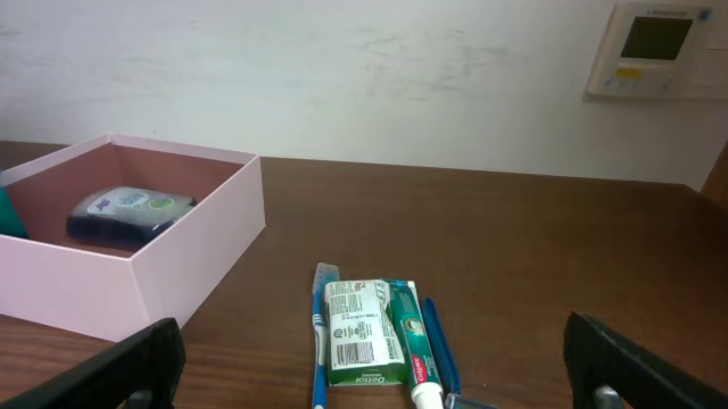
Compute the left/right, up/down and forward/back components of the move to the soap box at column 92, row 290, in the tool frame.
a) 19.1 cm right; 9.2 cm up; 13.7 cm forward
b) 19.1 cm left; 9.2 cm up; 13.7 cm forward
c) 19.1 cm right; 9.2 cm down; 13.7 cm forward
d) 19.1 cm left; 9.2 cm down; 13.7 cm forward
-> d) 19.1 cm left; 9.2 cm down; 13.7 cm forward
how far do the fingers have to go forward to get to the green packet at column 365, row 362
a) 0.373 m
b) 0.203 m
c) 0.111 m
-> c) 0.111 m
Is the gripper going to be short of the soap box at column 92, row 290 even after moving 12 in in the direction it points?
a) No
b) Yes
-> a) No
